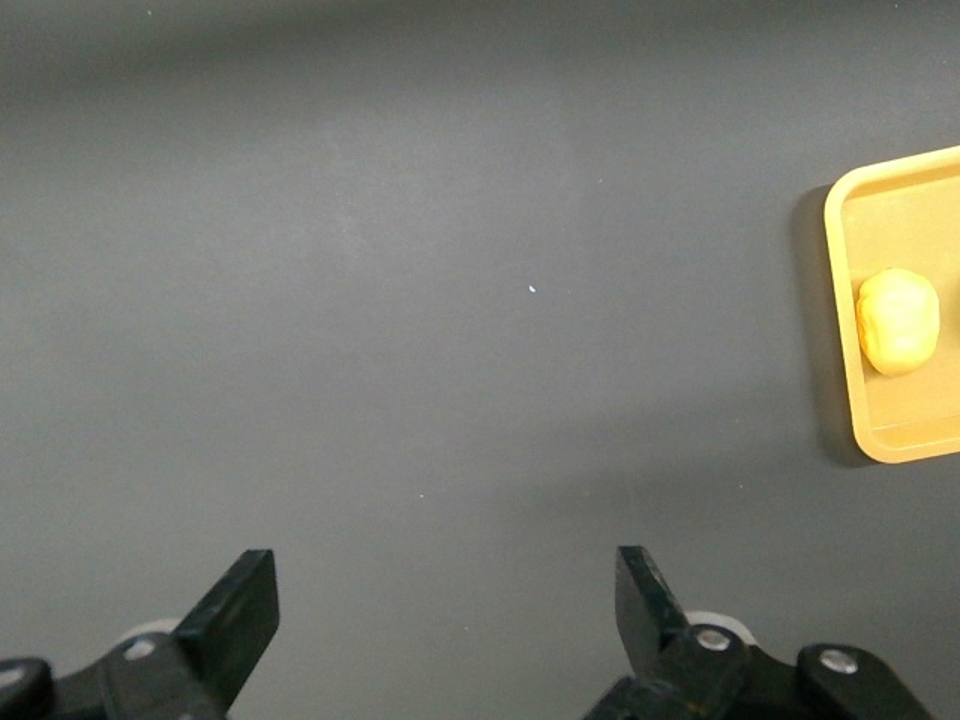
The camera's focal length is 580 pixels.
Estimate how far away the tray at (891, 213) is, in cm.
50.7
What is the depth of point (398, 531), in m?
0.569
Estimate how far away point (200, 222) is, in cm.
54.0
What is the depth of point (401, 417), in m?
0.555
